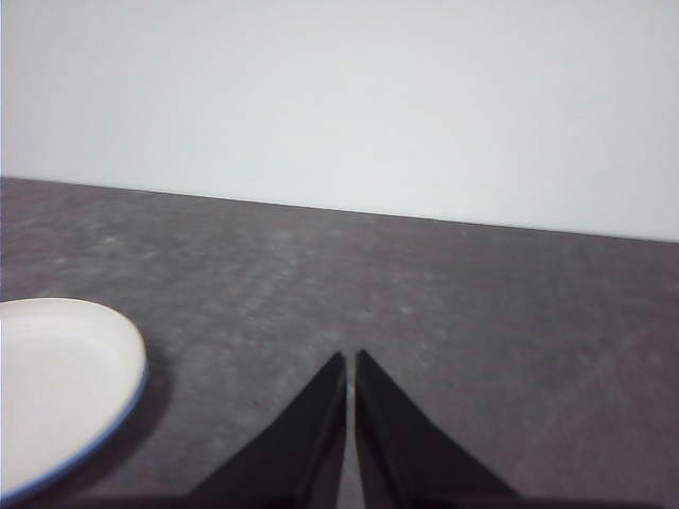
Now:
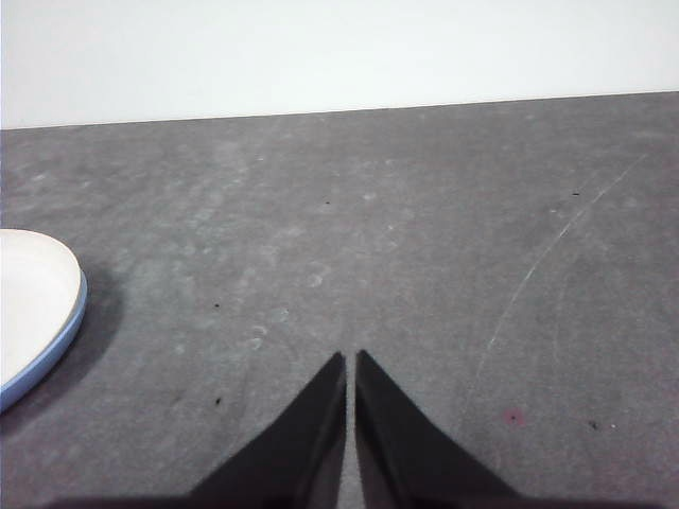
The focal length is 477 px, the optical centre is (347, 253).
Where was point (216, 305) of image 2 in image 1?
[256, 402]
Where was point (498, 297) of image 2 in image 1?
[519, 442]
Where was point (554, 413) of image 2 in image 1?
out of view
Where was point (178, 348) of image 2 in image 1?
[217, 442]
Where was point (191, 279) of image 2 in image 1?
[236, 370]
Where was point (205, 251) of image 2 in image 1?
[251, 343]
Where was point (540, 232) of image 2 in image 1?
[566, 378]
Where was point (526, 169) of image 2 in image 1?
[558, 306]
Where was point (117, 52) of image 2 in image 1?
[198, 137]
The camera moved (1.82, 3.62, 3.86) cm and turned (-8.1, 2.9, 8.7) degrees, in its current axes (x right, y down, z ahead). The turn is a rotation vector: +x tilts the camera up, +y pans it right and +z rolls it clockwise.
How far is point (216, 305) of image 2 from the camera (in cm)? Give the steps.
Same point in image 1: (256, 402)
Lens distortion: small
Corrected for the turn = (256, 402) rotated by (8.1, -2.9, -8.7) degrees = (253, 345)
Parallax in y = 345 - 305 = 40 px
Pixels from centre = 345 - 253 = 92 px
Depth = (focal length × move down - pixels from centre × move ahead) / parallax = (477 × 3.62 - 92 × 3.86) / 40 = (1726.74 - 355.12) / 40 = 1371.62 / 40 = 34.3 cm
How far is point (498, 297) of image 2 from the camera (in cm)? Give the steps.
Same point in image 1: (519, 442)
Lens distortion: small
Corrected for the turn = (519, 442) rotated by (8.1, -2.9, -8.7) degrees = (506, 341)
Parallax in y = 341 - 297 = 44 px
Pixels from centre = 341 - 253 = 88 px
Depth = (focal length × move down - pixels from centre × move ahead) / parallax = (477 × 3.62 - 88 × 3.86) / 44 = (1726.74 - 339.68) / 44 = 1387.06 / 44 = 31.5 cm
